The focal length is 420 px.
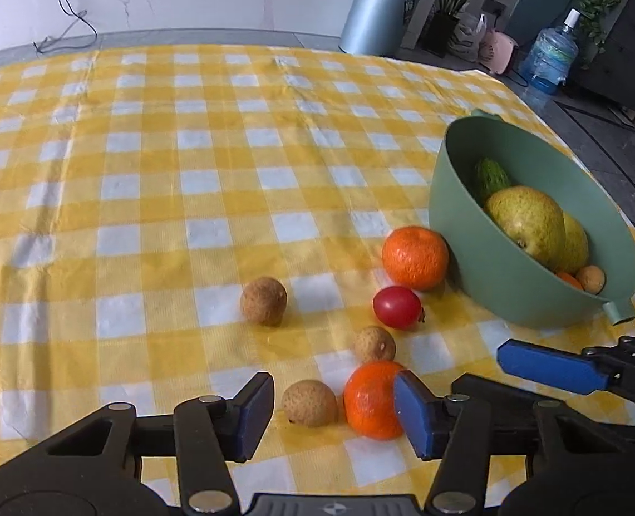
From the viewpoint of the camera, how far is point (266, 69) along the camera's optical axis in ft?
1.47

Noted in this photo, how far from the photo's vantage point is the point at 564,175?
34.2 cm

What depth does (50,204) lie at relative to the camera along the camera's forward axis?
0.26 metres

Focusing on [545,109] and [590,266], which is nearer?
[590,266]

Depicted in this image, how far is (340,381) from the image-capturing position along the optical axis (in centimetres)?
23.0

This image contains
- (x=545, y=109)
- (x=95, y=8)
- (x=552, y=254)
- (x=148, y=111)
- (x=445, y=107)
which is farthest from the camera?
(x=545, y=109)

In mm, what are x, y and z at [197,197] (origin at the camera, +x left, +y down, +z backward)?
(88, -45, -294)

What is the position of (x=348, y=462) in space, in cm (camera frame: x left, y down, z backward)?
(-1.6, 10.7, -19.9)

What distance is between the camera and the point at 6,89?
332 millimetres

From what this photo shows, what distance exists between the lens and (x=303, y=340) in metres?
0.24

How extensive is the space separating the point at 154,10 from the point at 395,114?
1.35 m

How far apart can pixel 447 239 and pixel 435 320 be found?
0.06 metres

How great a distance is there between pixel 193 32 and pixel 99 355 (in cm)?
154.8

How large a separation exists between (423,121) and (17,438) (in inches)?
18.86

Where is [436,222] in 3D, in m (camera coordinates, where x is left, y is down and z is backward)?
(-0.085, -0.026, -0.289)

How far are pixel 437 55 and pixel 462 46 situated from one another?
191 mm

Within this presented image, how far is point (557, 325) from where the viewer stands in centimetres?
26.2

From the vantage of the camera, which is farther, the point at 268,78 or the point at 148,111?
the point at 268,78

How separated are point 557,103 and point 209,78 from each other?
94.05 inches

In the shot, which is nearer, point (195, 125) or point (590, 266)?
point (590, 266)

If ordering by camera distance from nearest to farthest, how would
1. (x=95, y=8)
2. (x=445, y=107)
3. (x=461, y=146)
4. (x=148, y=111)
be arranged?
1. (x=461, y=146)
2. (x=148, y=111)
3. (x=445, y=107)
4. (x=95, y=8)

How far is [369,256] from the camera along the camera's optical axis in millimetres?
295

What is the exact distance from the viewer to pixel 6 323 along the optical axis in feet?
0.64
